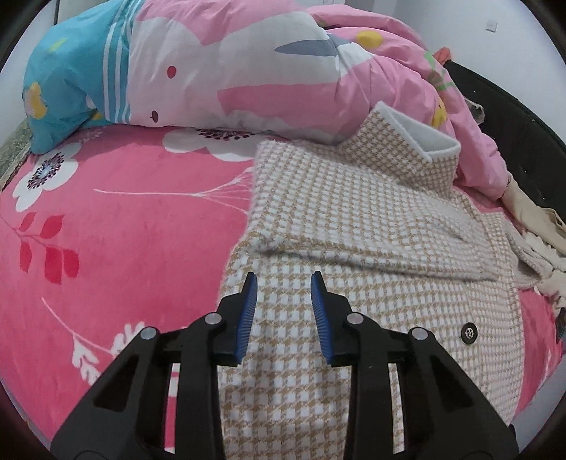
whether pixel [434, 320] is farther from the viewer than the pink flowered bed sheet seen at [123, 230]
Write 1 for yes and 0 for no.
0

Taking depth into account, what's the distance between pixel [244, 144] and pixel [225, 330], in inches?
12.8

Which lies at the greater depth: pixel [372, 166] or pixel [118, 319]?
pixel [372, 166]

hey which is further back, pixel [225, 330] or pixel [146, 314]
pixel [146, 314]

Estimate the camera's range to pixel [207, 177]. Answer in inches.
11.0

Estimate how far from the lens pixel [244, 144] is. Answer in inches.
13.5

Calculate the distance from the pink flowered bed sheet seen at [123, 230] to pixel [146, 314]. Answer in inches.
4.1

